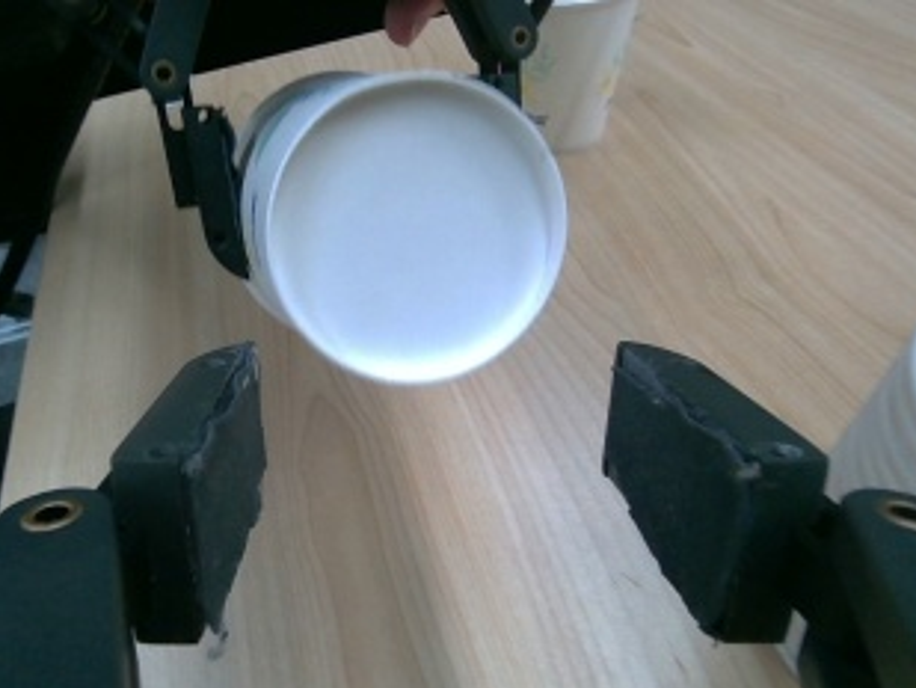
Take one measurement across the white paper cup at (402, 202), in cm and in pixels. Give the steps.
Real span: about 5.3 cm
Opposite edges: (398, 75), (408, 381)
Span in the image = sqrt((408 - 398)^2 + (381 - 75)^2) = 306 px
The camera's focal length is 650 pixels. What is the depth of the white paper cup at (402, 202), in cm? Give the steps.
Depth = focal length * real span / span in the image = 650 * 5.3 / 306 = 11.3 cm
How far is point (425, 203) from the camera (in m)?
0.117
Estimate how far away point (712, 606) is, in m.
0.077
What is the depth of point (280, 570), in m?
0.211
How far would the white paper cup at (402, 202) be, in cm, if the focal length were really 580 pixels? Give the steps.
Depth = focal length * real span / span in the image = 580 * 5.3 / 306 = 10.0 cm
